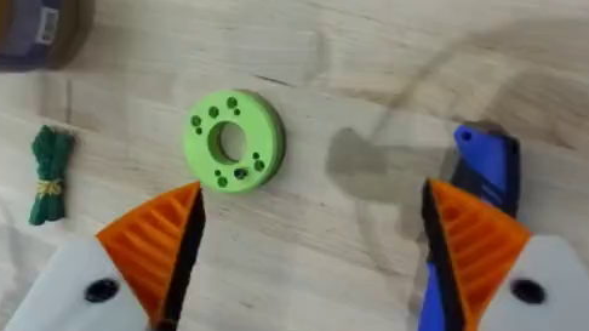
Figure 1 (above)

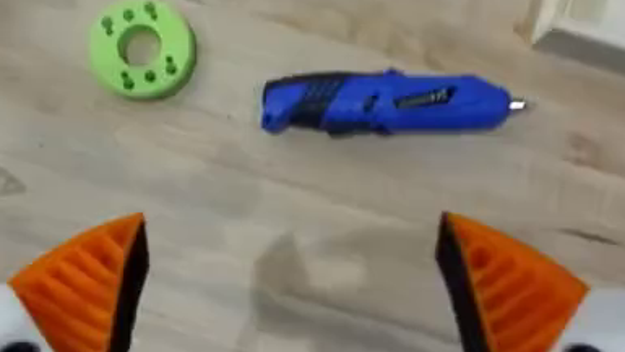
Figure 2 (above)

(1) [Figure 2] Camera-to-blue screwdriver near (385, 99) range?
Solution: 48.3 centimeters.
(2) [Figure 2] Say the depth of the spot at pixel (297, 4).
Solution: 53.3 centimeters.
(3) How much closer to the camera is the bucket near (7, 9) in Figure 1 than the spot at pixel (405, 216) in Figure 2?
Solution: 15.7 centimeters.
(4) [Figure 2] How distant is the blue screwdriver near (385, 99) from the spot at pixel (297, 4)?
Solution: 12.7 centimeters.
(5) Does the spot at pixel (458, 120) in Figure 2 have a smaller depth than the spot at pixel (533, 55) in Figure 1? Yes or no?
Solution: No.
